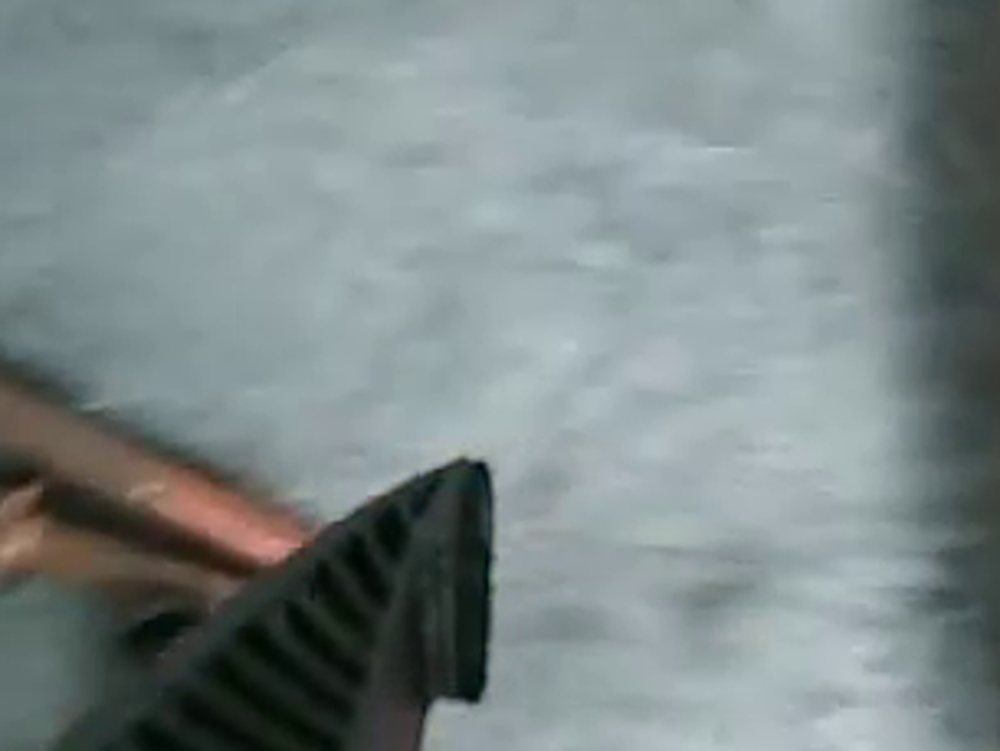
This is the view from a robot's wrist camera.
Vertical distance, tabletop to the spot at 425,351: 0 millimetres.
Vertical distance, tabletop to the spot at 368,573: 124 millimetres.
